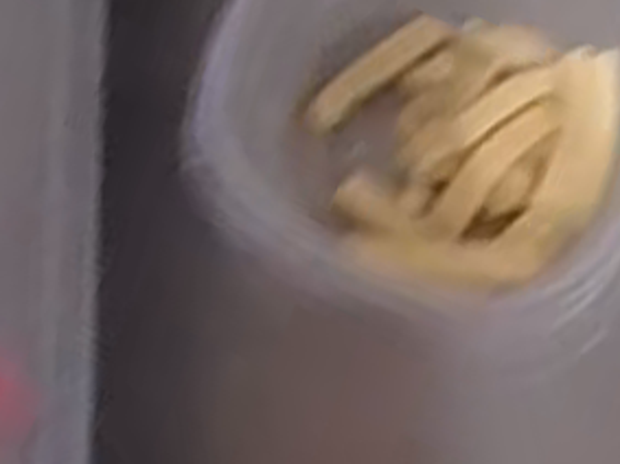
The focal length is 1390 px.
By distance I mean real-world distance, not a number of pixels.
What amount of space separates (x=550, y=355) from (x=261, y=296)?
10.8 centimetres

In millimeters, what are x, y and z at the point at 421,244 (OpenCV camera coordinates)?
(42, 4, 518)

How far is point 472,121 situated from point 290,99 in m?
0.068

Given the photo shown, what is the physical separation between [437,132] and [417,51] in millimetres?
36

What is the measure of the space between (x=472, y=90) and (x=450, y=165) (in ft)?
0.095

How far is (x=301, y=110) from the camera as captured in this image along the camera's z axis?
52.9 centimetres

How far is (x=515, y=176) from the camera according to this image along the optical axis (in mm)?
518

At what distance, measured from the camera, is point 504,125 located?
1.693 ft

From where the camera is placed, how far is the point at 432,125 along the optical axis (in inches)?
20.64

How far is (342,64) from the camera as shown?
0.532 meters

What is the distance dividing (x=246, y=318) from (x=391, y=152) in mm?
85

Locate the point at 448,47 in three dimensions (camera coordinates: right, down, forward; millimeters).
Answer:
(54, -72, 539)

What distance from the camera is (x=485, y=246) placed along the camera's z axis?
20.24 inches

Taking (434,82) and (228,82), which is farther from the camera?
(434,82)

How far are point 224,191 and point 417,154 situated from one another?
103 millimetres

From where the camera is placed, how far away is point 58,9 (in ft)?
1.527

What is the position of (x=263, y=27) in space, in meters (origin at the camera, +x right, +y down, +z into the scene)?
(-0.015, -0.070, 0.484)

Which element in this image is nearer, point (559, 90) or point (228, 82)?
point (228, 82)

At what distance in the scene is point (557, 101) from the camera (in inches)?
20.32

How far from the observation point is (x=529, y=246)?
0.509 meters
